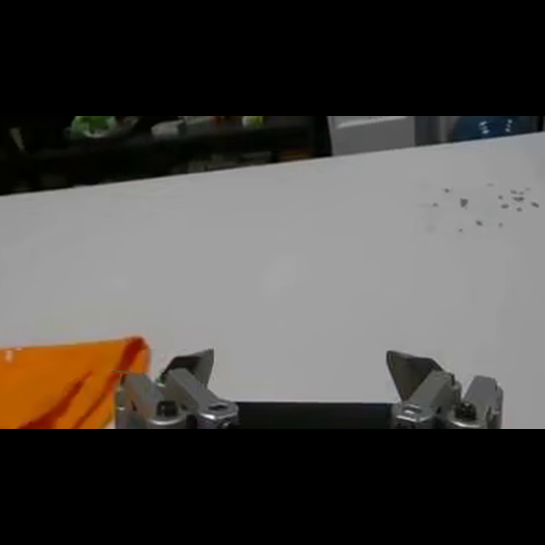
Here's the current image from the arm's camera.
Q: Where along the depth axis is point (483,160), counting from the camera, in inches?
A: 21.6 in
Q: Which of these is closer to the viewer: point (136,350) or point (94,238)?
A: point (136,350)
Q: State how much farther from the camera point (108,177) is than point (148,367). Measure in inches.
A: 75.6 in
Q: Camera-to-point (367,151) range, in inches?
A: 63.9 in
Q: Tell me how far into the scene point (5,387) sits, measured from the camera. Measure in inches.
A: 17.0 in
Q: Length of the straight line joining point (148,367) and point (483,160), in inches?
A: 18.0 in
